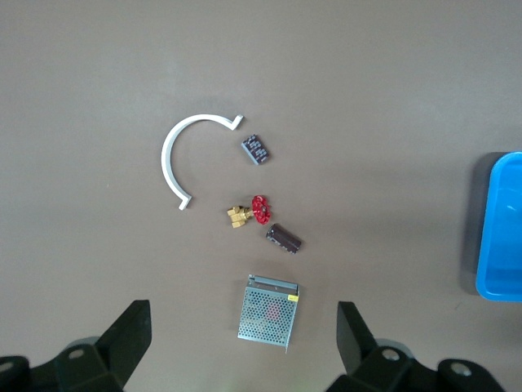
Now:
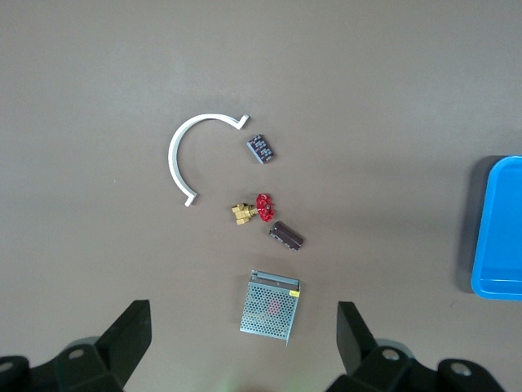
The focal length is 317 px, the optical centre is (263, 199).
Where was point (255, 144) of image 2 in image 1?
[250, 144]
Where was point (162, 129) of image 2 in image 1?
[155, 131]
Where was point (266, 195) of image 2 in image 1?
[262, 197]
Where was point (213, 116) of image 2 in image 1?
[206, 117]
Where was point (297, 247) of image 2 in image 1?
[295, 250]
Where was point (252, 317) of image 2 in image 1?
[250, 323]
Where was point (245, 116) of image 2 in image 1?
[239, 116]
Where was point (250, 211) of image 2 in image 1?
[246, 214]
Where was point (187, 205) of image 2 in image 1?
[181, 208]
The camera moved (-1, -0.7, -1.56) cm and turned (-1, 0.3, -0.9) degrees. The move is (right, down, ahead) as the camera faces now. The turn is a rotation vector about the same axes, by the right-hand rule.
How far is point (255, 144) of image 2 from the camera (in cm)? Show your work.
Same point in image 1: (250, 144)
Lens distortion: small
Without the rotation = (250, 144) rotated by (1, -0.3, 0.9) degrees = (249, 138)
Disparity in x = 249 - 255 = -6 px, too small to triangulate
Depth by eye ~ 55.5 cm
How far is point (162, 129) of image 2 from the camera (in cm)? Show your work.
Same point in image 1: (155, 131)
Lens distortion: small
Without the rotation = (155, 131) rotated by (1, -0.3, 0.9) degrees = (154, 123)
Disparity in x = 154 - 162 = -8 px, too small to triangulate
Depth by eye ~ 58.5 cm
